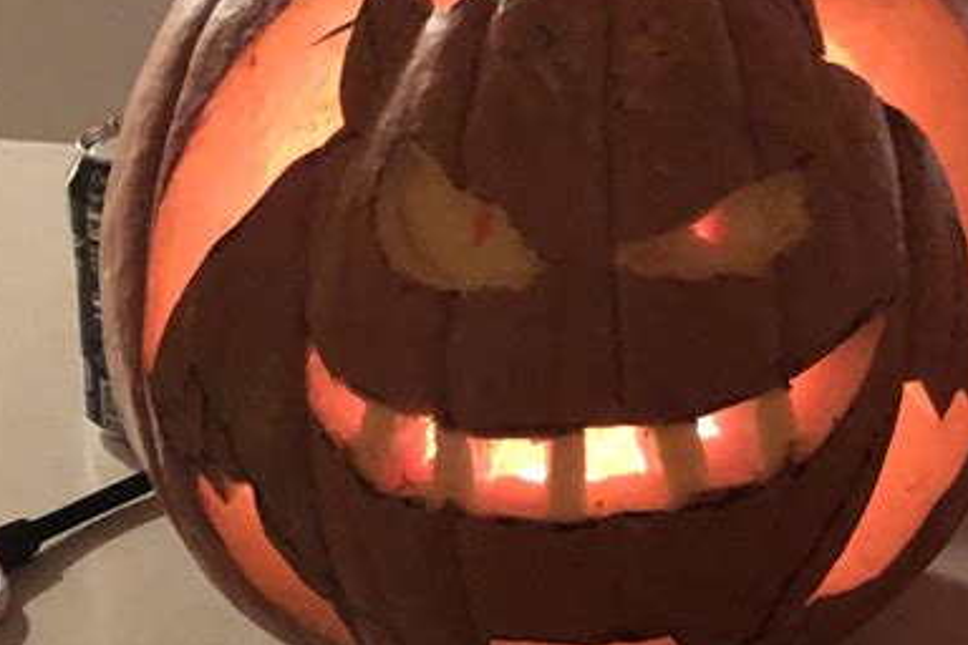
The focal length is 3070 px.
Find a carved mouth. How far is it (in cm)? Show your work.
Location: (593, 454)
Edges: (356, 464), (840, 419)
Apparent span = √((840 - 356)² + (464 - 419)²) = 486 px
Real span ≈ 17.0 cm
Depth = focal length × real span / apparent span = 3070 × 17.0 / 486 = 107.4 cm
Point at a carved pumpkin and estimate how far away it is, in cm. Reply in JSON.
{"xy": [565, 260], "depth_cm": 103.7}
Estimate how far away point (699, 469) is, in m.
1.070
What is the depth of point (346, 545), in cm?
108.0
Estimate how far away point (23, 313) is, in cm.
146.0
